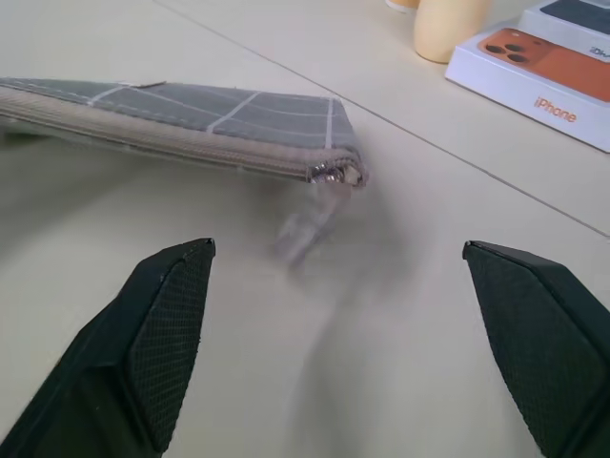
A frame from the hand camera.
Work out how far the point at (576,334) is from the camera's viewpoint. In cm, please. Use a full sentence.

From the viewpoint of this photo, the point at (576,334) is 6.1 cm away.

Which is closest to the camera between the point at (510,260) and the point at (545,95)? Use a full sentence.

Weighing the point at (510,260) against the point at (545,95) for camera distance, the nearer is the point at (510,260).

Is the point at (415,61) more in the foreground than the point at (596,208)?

no

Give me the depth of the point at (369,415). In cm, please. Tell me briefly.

The point at (369,415) is at a depth of 13.3 cm.

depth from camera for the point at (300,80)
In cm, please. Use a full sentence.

Measured from the camera, the point at (300,80) is 30.2 cm away.

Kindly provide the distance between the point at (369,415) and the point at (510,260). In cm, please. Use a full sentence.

distance from the point at (369,415) to the point at (510,260) is roughly 8.1 cm

